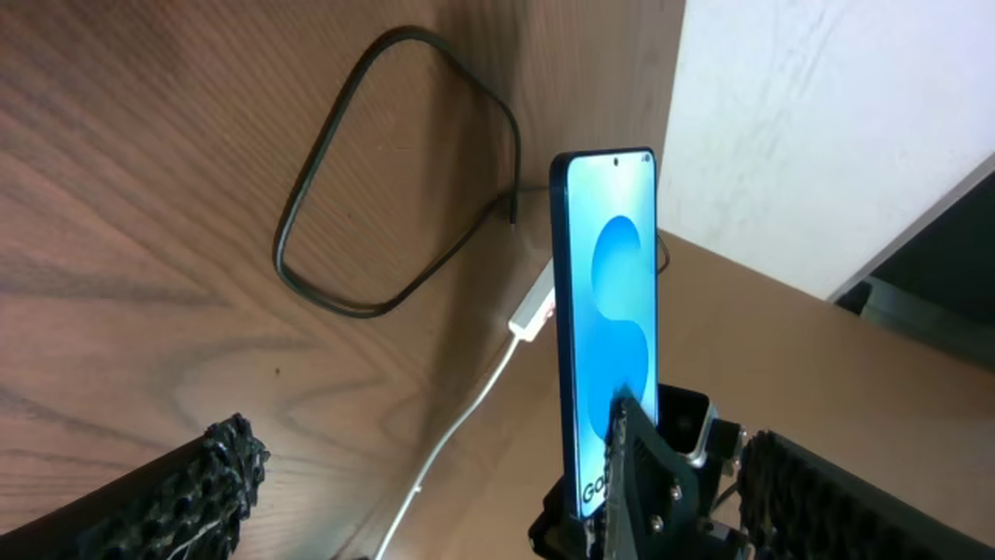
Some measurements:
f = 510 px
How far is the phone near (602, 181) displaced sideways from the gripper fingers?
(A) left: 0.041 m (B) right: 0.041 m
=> B
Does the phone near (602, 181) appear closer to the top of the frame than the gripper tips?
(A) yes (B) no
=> A
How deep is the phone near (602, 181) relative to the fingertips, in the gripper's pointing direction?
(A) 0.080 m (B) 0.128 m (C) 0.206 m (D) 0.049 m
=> B
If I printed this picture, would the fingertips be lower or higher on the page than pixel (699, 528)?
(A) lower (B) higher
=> B
